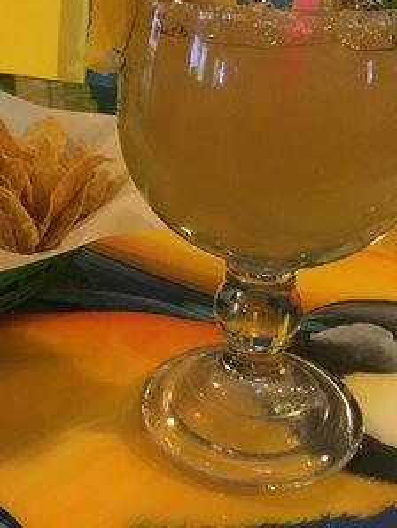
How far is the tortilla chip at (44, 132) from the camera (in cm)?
70.3
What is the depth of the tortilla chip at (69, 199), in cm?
60.5
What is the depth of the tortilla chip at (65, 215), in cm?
60.6
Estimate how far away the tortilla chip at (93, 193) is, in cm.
63.6
